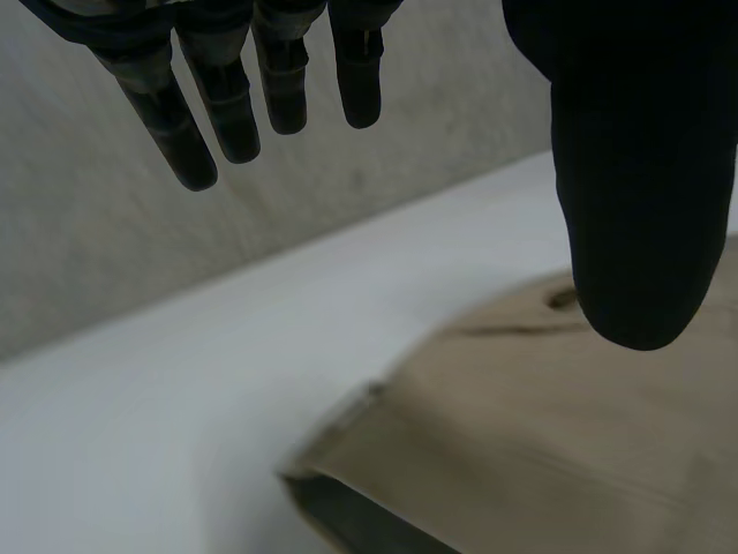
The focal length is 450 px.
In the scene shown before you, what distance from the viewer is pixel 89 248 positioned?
59.2 centimetres

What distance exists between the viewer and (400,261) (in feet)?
1.775

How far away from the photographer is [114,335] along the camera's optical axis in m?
0.565

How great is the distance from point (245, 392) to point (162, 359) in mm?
148

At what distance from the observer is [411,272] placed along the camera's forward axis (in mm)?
500

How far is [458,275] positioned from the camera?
466 mm

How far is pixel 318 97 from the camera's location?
687 mm

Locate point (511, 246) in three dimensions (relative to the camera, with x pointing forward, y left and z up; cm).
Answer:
(49.3, -15.4, 3.7)

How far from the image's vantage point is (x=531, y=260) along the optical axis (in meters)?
0.451

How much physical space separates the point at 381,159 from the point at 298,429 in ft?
1.808

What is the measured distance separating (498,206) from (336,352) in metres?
0.372

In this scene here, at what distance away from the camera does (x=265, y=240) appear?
699mm

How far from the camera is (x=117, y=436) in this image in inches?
13.53

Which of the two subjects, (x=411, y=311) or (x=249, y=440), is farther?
(x=411, y=311)

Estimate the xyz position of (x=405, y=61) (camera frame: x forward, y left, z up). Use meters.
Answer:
(0.739, -0.058, 0.359)

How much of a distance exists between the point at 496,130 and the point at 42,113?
71.5cm

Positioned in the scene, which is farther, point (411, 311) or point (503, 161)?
point (503, 161)

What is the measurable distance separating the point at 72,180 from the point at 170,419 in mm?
388

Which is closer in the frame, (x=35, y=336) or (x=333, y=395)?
(x=333, y=395)

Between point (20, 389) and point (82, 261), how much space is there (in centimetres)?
18.0

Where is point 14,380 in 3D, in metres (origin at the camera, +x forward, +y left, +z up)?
(0.513, 0.407, -0.114)

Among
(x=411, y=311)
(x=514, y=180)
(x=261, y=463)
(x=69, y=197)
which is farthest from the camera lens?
(x=514, y=180)

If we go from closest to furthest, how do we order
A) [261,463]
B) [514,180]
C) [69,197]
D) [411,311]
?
[261,463]
[411,311]
[69,197]
[514,180]
